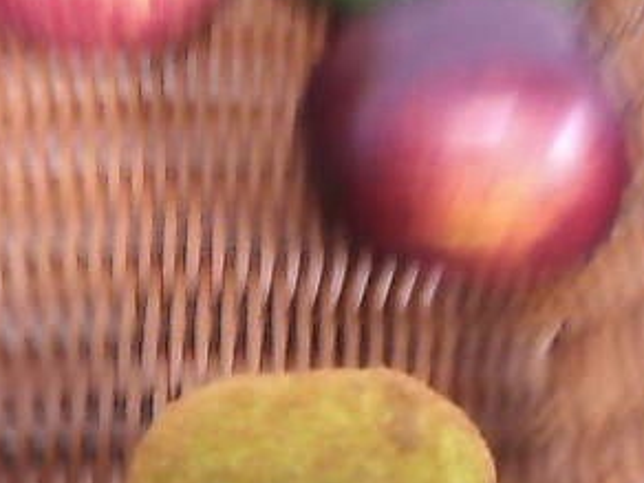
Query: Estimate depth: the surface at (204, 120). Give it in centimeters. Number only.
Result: 23.2
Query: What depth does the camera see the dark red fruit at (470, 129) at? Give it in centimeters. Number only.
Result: 17.7
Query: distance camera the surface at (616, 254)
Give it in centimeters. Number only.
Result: 20.7
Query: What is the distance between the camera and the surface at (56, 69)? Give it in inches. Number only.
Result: 9.2
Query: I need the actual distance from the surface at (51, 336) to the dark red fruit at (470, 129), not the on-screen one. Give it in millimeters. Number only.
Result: 95
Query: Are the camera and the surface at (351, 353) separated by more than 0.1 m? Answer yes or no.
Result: Yes
